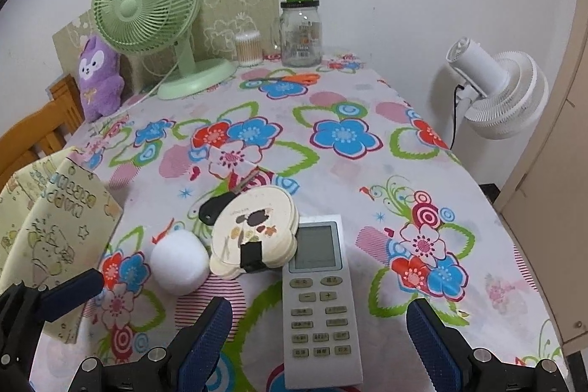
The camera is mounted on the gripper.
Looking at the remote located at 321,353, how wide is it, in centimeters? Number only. 4.3
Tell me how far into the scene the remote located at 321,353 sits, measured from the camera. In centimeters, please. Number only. 13.4
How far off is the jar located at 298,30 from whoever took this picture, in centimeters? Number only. 36.7
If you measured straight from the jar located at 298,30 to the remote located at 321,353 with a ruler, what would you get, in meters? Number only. 0.496
